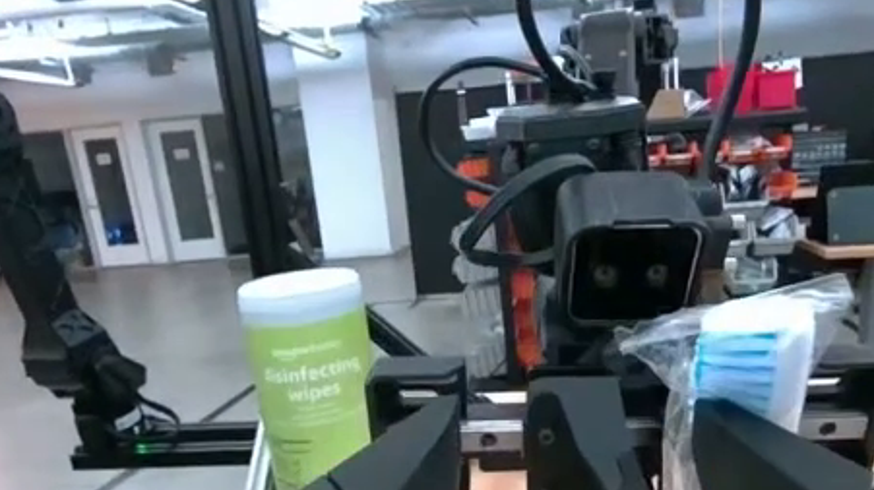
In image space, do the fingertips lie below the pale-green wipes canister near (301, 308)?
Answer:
yes
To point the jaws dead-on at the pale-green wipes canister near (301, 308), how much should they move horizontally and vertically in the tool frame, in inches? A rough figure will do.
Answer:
left by 7in, down by 5in
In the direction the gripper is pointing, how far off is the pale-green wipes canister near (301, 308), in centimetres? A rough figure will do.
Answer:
~39cm
